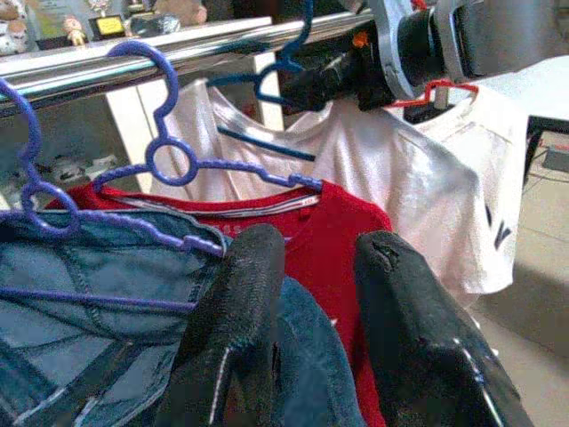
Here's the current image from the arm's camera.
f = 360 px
Question: Estimate depth: the surface at (52, 279).
[A] 9.5 inches
[B] 15.9 inches
[C] 26.9 inches
[D] 45.4 inches
Answer: A

Question: How far would I have to move to get from the surface at (52, 279) to the surface at (462, 319) in a straight line?
[A] 10.2 inches
[B] 20.7 inches
[C] 41.8 inches
Answer: A

Question: Which has more distance from the camera: the surface at (274, 201) or the surface at (323, 339)?
[A] the surface at (274, 201)
[B] the surface at (323, 339)
Answer: A

Question: Which one is more in the foreground, the surface at (334, 123) or the surface at (306, 225)?
[A] the surface at (306, 225)
[B] the surface at (334, 123)
Answer: A

Question: Tell me by how much the surface at (169, 140) is farther from the camera than the surface at (462, 319).
[A] 6.9 inches
[B] 11.4 inches
Answer: A

Question: what's the real distance the surface at (169, 140) to the surface at (334, 123)
[A] 13.3 inches
[B] 7.5 inches
Answer: B

